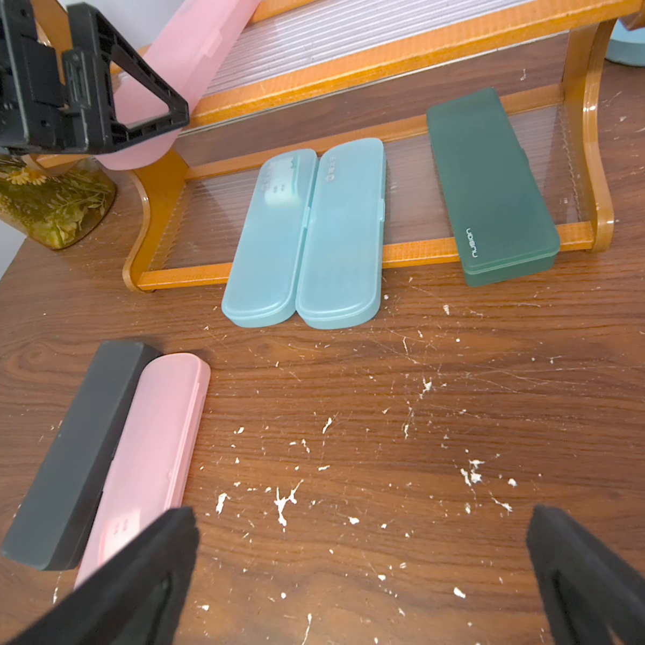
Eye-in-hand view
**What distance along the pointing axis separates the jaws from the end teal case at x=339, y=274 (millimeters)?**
Approx. 247 mm.

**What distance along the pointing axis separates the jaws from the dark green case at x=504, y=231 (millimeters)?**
Approx. 221 mm.

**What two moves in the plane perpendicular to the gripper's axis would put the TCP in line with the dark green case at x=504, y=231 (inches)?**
4.8 in to the right / 0.9 in up.

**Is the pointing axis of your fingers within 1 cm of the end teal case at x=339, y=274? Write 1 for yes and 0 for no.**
0

